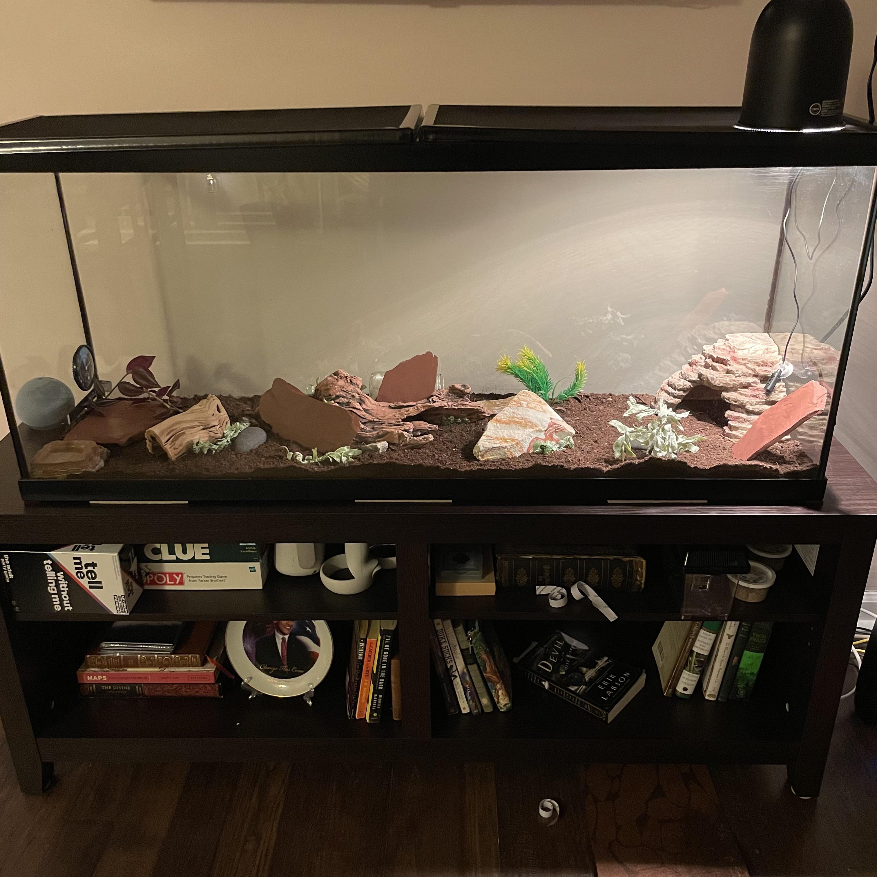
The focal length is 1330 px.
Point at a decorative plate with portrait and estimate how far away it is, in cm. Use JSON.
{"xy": [280, 654], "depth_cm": 244.9}
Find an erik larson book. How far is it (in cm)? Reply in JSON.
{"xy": [583, 675], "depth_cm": 245.8}
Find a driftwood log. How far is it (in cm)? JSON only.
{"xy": [398, 413], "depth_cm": 217.2}
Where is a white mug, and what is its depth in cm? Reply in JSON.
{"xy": [355, 568], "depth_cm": 230.8}
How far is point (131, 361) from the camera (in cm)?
216.5
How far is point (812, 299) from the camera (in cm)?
207.9
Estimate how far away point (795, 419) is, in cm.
215.1
